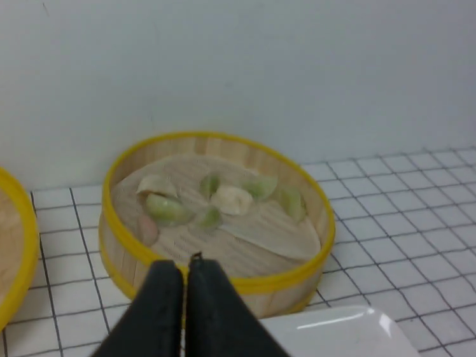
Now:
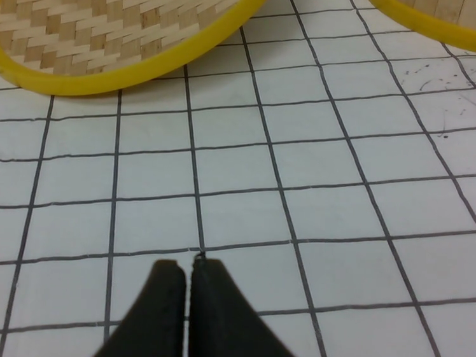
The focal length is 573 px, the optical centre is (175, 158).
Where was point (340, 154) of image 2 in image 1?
out of view
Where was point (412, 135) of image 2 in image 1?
out of view
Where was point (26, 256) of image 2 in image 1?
out of view
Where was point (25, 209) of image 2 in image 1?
out of view
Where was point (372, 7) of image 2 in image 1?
[107, 276]
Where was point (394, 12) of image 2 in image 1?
[121, 286]
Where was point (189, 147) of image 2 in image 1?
out of view
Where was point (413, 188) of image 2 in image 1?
out of view
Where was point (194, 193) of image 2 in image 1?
out of view
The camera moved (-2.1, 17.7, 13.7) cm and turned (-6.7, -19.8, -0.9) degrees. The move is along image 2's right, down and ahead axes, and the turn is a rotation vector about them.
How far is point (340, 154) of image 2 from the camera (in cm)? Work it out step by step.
Match in image 1: out of view, so can't triangulate
Estimated depth ≈ 34.2 cm
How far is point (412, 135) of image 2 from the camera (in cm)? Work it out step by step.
Match in image 1: out of view, so can't triangulate
Estimated depth ≈ 35.2 cm
